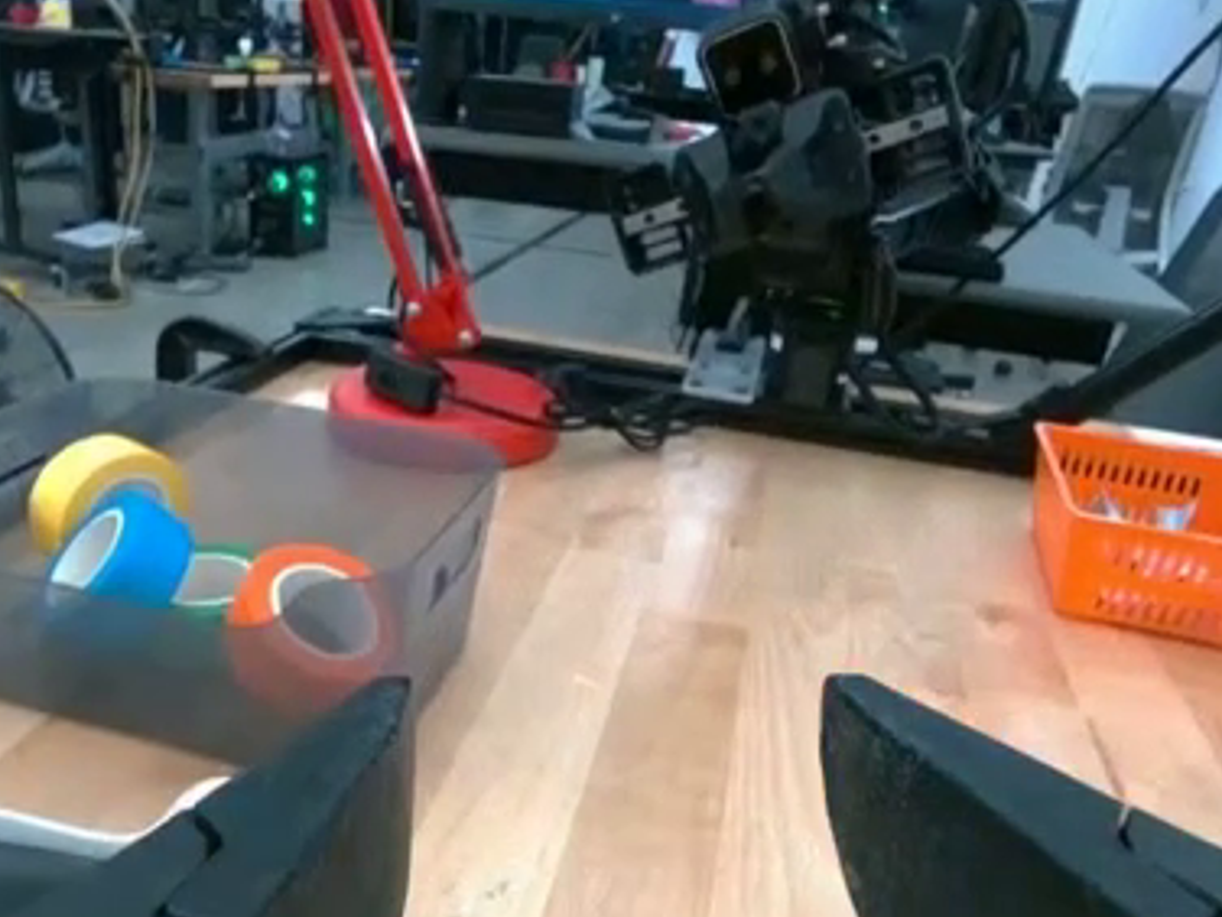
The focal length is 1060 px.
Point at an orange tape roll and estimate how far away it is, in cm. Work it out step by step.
Position in the image: (307, 619)
Endpoints: (229, 630), (394, 630)
Size in the image = 394 - 229 = 165 px
Real size ~ 5.1 cm
Distance from the camera = focal length * real size / size in the image = 1060 * 5.1 / 165 = 32.8 cm
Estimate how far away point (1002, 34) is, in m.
0.612
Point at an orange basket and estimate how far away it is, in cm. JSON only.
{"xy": [1181, 551], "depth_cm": 48.0}
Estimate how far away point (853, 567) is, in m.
0.541
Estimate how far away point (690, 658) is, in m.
0.445
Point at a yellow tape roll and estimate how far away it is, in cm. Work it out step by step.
Position in the image: (99, 466)
Endpoints: (30, 507), (174, 465)
Size in the image = sqrt((174 - 30)**2 + (507 - 465)**2) = 150 px
Real size ~ 5.9 cm
Distance from the camera = focal length * real size / size in the image = 1060 * 5.9 / 150 = 41.7 cm
